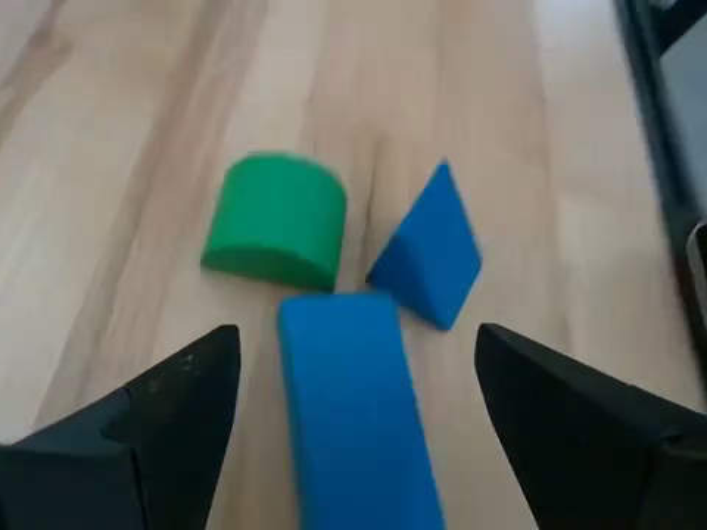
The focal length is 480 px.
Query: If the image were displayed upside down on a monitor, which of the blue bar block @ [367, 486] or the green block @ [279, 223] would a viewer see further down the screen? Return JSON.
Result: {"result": "the green block"}
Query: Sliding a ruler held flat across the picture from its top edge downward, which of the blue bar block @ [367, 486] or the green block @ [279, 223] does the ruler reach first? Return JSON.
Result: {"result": "the green block"}
